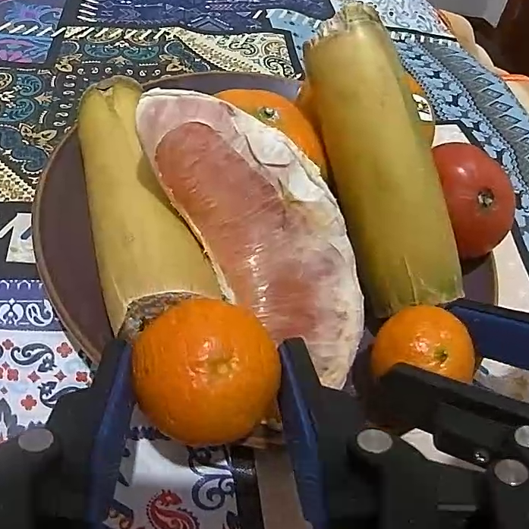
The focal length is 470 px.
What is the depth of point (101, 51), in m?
0.278
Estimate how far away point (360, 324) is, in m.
0.137
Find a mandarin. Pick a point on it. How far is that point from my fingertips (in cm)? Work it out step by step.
Where the fingertips would meet: at (208, 355), depth ~ 13.1 cm
Mandarin: at (206, 369), depth ~ 10.0 cm
Ahead = object depth - fingertip depth = 10.0 - 13.1 = -3.1 cm
Right of the fingertips ~ 0.0 cm
Down from the fingertips ~ -0.5 cm
Distance = sqrt(ahead**2 + right**2 + down**2) = sqrt((-3.1)**2 + 0.0**2 + (-0.5)**2) = 3.1 cm
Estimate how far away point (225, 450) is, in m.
0.138
